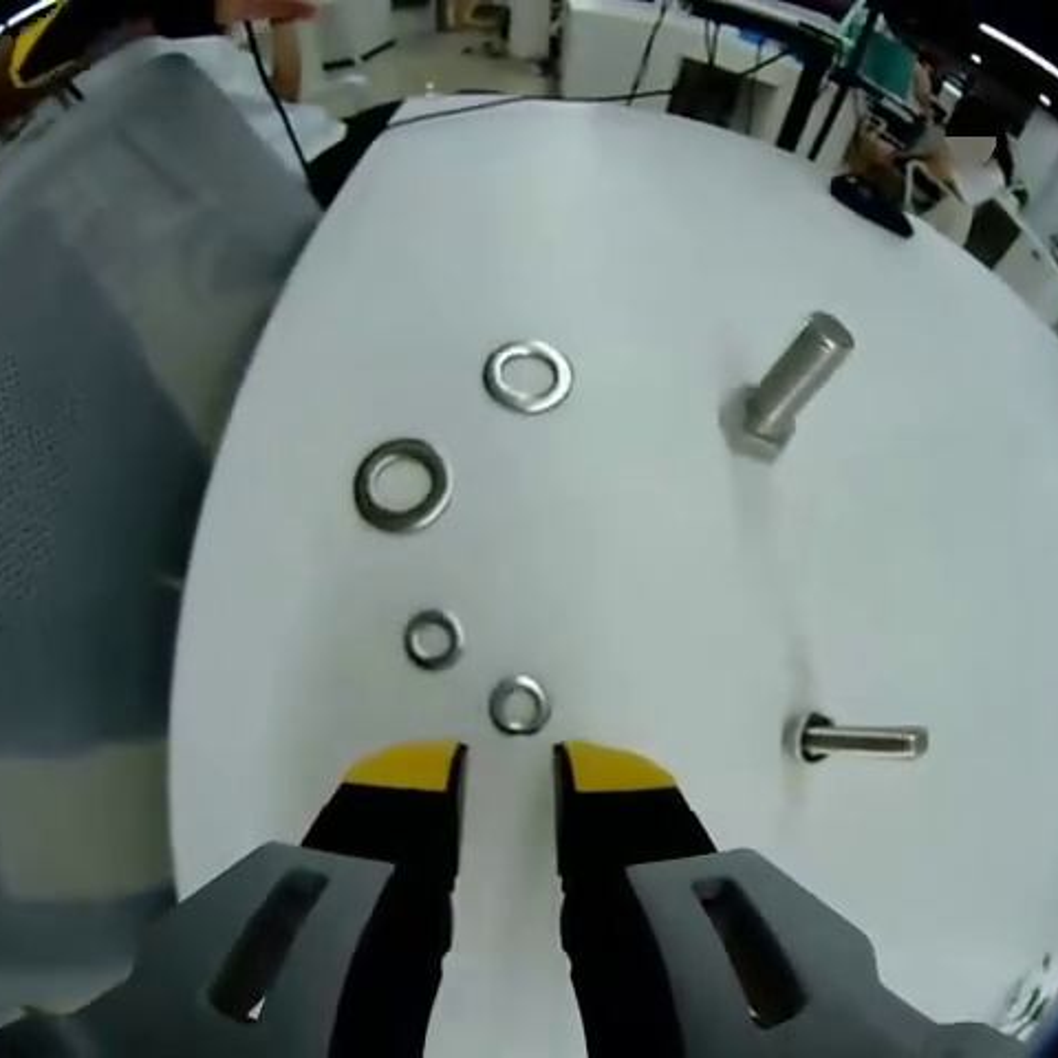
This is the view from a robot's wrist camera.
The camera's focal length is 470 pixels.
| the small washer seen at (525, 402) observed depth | 17.1 centimeters |
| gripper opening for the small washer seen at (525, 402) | 3.5 centimeters |
